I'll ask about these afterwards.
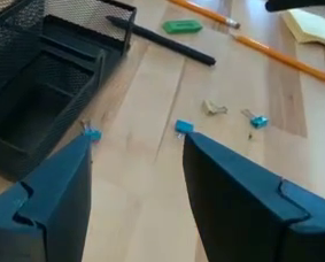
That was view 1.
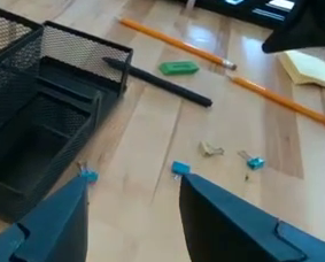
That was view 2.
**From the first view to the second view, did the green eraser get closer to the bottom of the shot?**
Yes.

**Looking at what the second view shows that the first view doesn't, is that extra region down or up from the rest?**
Up.

